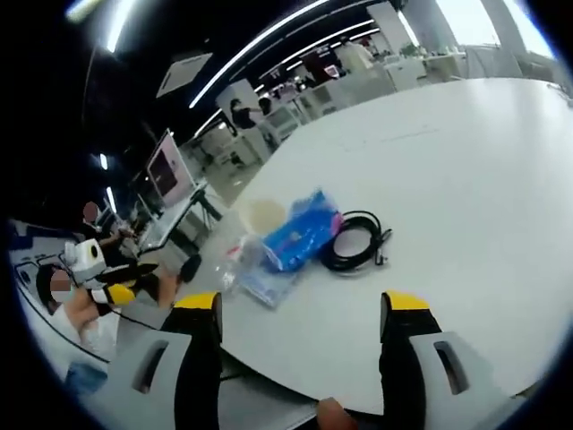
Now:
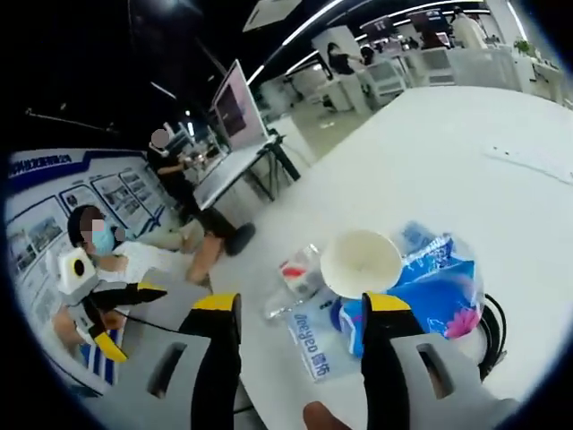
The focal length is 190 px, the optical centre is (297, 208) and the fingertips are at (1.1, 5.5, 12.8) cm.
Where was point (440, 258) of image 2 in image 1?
[312, 201]
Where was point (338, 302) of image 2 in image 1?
[266, 254]
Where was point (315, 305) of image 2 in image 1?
[254, 267]
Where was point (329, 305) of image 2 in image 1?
[263, 263]
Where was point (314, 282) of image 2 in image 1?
[249, 254]
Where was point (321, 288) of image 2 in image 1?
[255, 256]
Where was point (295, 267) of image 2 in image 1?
[233, 247]
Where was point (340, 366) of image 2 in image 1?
[284, 288]
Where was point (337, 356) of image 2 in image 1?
[279, 285]
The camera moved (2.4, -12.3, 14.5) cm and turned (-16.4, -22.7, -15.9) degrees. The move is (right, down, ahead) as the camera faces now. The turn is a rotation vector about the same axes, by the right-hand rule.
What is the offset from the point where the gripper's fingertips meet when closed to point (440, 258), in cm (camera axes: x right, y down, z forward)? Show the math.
Same point in image 1: (312, 201)
Lens distortion: too large to triangulate
Depth ≈ 14.7 cm
Right of the camera ≈ 14.3 cm
Down from the camera ≈ 5.0 cm
Offset = (right, down, depth) - fingertips = (14.3, 5.0, 14.7) - (1.1, 5.5, 12.8) = (13.2, -0.5, 1.9) cm
Would the fingertips close on that exact spot? no
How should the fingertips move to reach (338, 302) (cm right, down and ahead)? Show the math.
Same point in image 1: (266, 254)
Lens distortion: too large to triangulate
Depth ≈ 21.4 cm
Right of the camera ≈ 5.1 cm
Down from the camera ≈ 11.8 cm
Offset = (right, down, depth) - fingertips = (5.1, 11.8, 21.4) - (1.1, 5.5, 12.8) = (4.0, 6.3, 8.6) cm
Would the fingertips close on that exact spot? no
